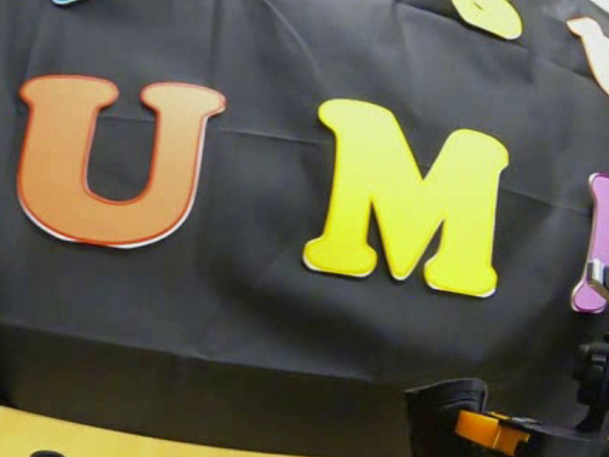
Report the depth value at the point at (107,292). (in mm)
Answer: ~597 mm
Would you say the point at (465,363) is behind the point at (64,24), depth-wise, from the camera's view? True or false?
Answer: True
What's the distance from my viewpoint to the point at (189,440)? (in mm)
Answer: ~635 mm
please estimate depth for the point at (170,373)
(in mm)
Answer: ~611 mm
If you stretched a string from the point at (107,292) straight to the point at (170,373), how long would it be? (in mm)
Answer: ~166 mm
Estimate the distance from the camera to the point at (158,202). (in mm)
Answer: ~622 mm
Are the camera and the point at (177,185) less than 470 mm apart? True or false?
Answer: False
